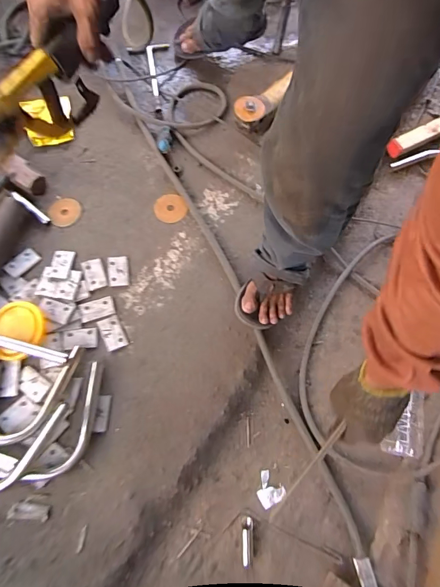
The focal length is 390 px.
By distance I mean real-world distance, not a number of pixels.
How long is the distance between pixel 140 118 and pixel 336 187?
70.0 cm

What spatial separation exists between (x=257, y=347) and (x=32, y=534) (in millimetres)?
523

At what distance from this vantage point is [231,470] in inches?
30.30

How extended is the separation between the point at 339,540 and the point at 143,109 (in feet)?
3.457

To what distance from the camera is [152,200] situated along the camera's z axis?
3.009 feet

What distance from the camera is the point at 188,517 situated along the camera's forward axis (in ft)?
2.415

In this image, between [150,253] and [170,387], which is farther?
[150,253]

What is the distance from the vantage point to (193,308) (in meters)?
0.832

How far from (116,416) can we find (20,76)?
0.575 meters

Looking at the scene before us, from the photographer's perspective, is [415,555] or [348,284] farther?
[348,284]

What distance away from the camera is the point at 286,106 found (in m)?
0.519

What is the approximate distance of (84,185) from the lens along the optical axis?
36.64 inches

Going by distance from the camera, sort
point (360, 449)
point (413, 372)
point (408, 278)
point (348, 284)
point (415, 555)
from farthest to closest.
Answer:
point (348, 284)
point (360, 449)
point (415, 555)
point (413, 372)
point (408, 278)

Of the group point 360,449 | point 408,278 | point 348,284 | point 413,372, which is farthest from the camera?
point 348,284

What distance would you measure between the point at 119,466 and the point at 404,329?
1.957 ft

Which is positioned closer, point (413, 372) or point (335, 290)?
point (413, 372)

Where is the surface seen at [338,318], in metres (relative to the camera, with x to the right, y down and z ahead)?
(0.269, 0.057, 0.889)

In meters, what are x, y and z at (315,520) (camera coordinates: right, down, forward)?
(0.183, 0.432, 0.745)

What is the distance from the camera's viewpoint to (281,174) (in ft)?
1.701

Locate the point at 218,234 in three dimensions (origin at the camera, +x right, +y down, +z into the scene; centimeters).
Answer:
(-0.4, -13.6, 89.4)

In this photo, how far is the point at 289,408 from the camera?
0.812 meters

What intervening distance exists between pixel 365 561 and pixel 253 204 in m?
0.751

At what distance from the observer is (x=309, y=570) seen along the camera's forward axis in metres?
0.714
